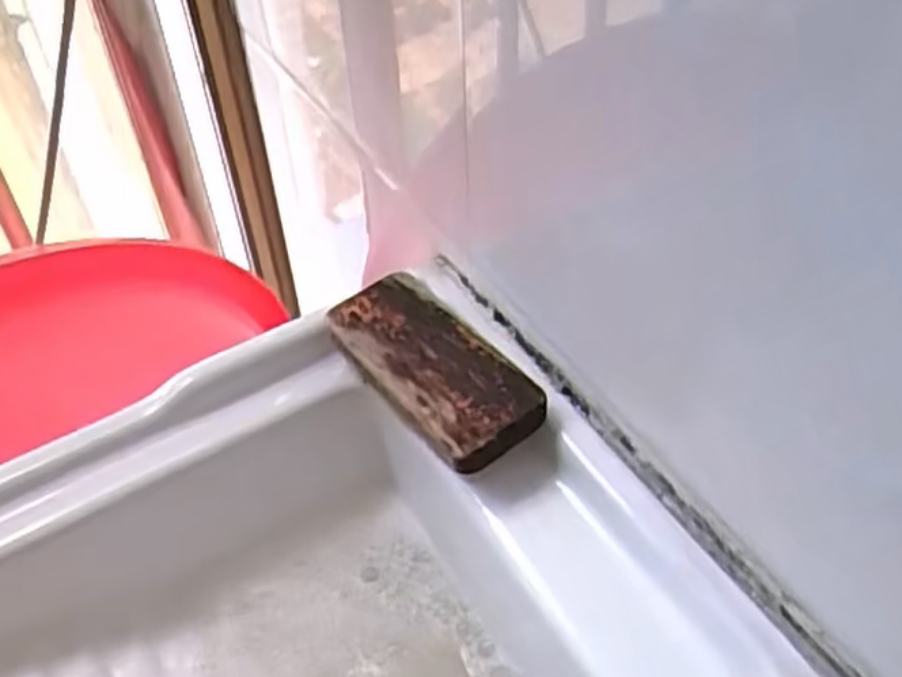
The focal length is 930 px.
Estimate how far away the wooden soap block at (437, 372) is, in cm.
51.9
